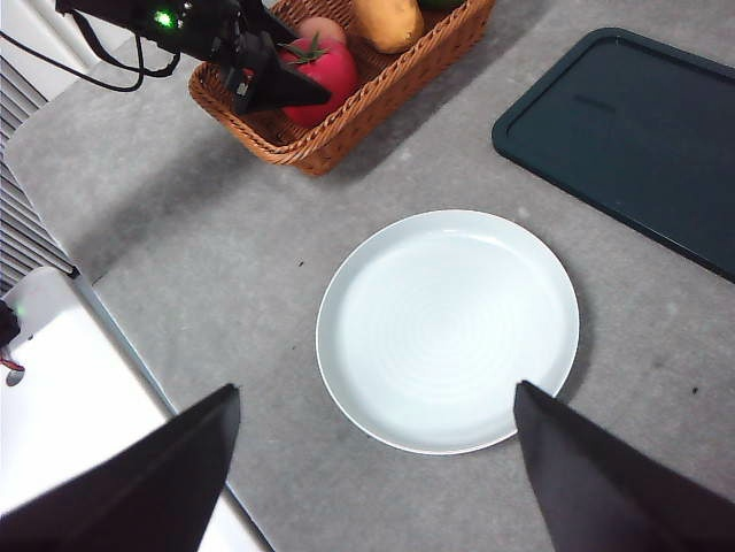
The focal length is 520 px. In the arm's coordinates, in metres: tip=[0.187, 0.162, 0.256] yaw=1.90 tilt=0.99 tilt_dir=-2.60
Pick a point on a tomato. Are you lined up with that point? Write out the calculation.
Tomato: at (327, 69)
Where the gripper would land, going straight down: (493, 534)
Offset right in the picture ≈ -0.092 m
Offset up in the picture ≈ 0.367 m
Picture right, in the arm's axes = (cos(yaw), sin(yaw)) = (cos(1.90), sin(1.90)) = (-0.323, 0.946)
Picture up, in the arm's axes = (-sin(yaw), cos(yaw)) = (-0.946, -0.323)
Move = offset right × picture right + offset up × picture up = -0.092 × (-0.323, 0.946) + 0.367 × (-0.946, -0.323) = (-0.317, -0.206) m
New position = tip + move = (0.187, 0.162) + (-0.317, -0.206) = (-0.130, -0.044) m
Length of the move = √((-0.317)² + (-0.206)²) = 0.378 m
Lined up (within 0.02 m)? 0.378 ≥ 0.02, so no
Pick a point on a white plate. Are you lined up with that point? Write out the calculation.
White plate: at (334, 346)
Where the gripper would land, going straight down: (493, 534)
Offset right in the picture ≈ -0.100 m
Offset up in the picture ≈ 0.126 m
Picture right, in the arm's axes = (cos(yaw), sin(yaw)) = (cos(1.90), sin(1.90)) = (-0.323, 0.946)
Picture up, in the arm's axes = (-sin(yaw), cos(yaw)) = (-0.946, -0.323)
Move = offset right × picture right + offset up × picture up = -0.100 × (-0.323, 0.946) + 0.126 × (-0.946, -0.323) = (-0.087, -0.135) m
New position = tip + move = (0.187, 0.162) + (-0.087, -0.135) = (0.100, 0.027) m
Length of the move = √((-0.087)² + (-0.135)²) = 0.161 m
Lined up (within 0.02 m)? 0.161 ≥ 0.02, so no
